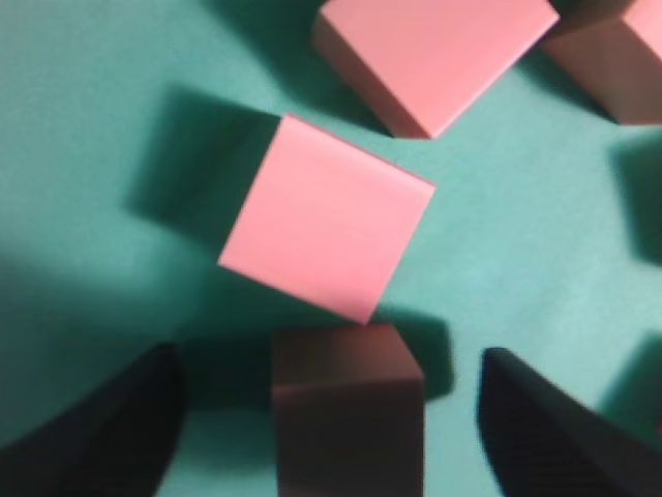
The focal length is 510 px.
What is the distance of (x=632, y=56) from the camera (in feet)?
0.324

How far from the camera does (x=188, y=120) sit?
11.3 centimetres

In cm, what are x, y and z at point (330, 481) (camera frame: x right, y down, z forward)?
(-0.1, 5.0, 10.1)

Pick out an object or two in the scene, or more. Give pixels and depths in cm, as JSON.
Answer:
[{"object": "pink-topped cube", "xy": [326, 217], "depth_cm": 9.1}]

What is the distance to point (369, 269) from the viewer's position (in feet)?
0.308

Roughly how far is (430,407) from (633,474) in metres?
0.067

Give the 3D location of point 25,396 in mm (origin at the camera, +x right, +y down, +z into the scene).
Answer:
(-73, 39, 121)

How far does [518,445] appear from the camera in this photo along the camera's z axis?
0.318 ft

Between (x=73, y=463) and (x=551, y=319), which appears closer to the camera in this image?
(x=73, y=463)

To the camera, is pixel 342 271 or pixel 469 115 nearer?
pixel 342 271

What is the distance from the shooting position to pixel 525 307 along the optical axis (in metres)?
0.132

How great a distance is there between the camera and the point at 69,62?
109 mm

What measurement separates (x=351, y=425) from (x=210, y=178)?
6.1cm

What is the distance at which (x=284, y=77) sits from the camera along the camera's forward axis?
0.373ft

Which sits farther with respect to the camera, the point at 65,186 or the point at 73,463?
the point at 65,186

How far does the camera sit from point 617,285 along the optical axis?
0.134 meters

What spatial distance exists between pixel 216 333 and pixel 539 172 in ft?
0.290

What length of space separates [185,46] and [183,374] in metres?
0.076
